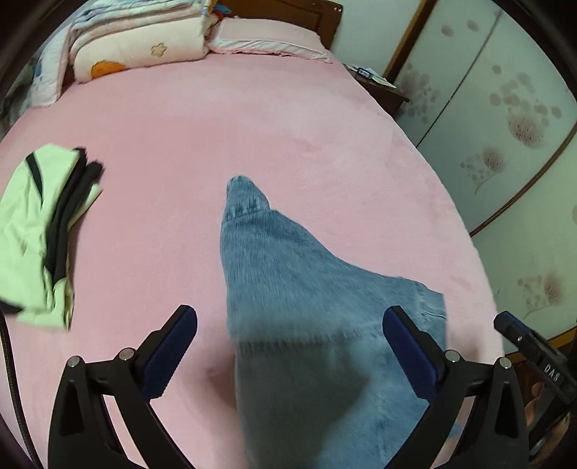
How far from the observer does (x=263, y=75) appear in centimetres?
59.8

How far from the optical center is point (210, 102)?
446mm

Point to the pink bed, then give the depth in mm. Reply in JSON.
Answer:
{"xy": [252, 126], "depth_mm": 423}

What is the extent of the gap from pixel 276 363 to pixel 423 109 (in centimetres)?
168.7

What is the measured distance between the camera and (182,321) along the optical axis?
9.2cm

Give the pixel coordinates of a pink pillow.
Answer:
[267,36]

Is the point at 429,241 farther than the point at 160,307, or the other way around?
the point at 429,241

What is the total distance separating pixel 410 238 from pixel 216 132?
427 mm

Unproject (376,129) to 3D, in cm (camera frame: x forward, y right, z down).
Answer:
(56.3, 26.6, -34.5)

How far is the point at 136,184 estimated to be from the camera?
0.953 feet

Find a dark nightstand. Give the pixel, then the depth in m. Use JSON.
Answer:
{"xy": [382, 94], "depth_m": 1.086}

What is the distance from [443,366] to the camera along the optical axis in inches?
2.19

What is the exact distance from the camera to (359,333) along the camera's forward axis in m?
0.18

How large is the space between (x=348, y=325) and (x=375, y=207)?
264 mm

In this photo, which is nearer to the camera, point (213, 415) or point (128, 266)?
point (213, 415)

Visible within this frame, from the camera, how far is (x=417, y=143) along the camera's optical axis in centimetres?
123.1

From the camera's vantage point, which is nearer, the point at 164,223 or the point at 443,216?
the point at 164,223

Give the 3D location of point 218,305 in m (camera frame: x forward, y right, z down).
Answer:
(0.237, -0.078, 0.068)

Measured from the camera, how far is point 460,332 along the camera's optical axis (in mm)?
290

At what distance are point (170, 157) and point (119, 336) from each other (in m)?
0.30
